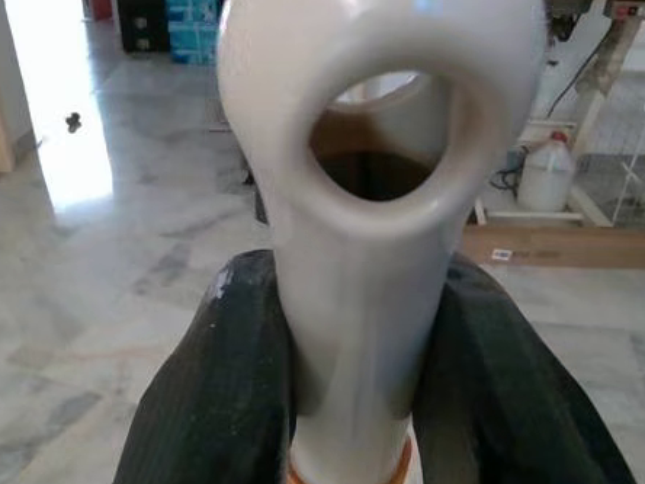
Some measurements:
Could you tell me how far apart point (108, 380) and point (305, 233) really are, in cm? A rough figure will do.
Estimated: 124 centimeters.
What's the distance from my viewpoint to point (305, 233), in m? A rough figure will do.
It's roughly 0.06 meters from the lens.
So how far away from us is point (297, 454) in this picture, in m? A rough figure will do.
Close to 0.10 meters.
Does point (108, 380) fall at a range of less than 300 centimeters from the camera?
yes
